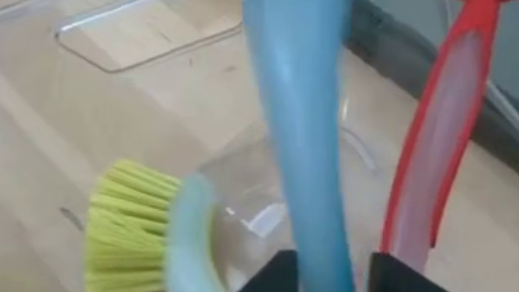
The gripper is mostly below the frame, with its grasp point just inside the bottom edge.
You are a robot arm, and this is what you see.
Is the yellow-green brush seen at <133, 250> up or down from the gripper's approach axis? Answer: down
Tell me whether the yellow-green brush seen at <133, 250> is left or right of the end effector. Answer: left
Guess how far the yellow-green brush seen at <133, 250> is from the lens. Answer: 0.193 metres
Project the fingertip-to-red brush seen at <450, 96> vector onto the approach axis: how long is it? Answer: 0.044 metres
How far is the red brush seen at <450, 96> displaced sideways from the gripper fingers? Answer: right: 0.035 metres
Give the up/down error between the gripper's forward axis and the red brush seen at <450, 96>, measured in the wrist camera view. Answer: up: 0.034 metres
